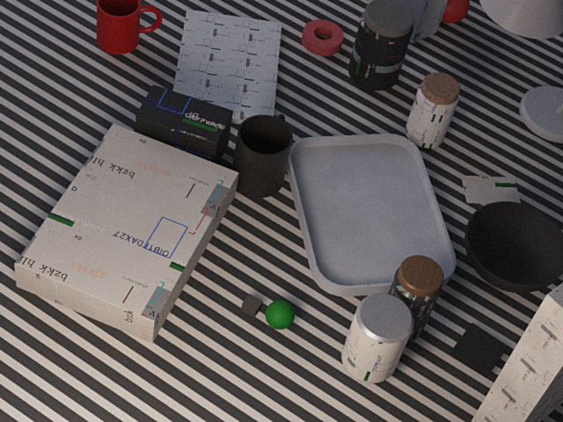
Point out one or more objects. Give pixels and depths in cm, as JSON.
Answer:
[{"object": "can", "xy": [376, 338], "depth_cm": 132.3}, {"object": "book", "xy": [230, 62], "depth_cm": 172.8}]

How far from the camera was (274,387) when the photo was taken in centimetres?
138.3

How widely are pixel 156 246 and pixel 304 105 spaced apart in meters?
0.407

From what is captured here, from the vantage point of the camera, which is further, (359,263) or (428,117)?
(428,117)

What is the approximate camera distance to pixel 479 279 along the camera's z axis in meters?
1.538

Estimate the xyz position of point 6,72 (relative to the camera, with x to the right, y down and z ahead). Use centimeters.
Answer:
(-42.7, -21.5, 166.0)

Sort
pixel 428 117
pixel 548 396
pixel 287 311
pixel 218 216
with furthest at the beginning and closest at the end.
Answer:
pixel 428 117, pixel 218 216, pixel 287 311, pixel 548 396

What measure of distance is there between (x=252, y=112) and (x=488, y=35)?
18.96 inches

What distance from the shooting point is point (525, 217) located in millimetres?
1570

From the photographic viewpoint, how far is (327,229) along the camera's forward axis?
5.091ft

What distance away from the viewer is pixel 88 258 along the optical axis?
1401mm

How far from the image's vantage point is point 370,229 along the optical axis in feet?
5.127

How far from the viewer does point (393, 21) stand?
65.21 inches

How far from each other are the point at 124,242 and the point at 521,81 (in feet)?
2.533

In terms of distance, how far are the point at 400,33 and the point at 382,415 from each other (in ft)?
1.986

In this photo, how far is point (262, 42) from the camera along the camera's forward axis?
1768mm

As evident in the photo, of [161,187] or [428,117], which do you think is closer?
[161,187]

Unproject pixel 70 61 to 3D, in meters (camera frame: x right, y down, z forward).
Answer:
(-0.334, -0.238, 1.694)
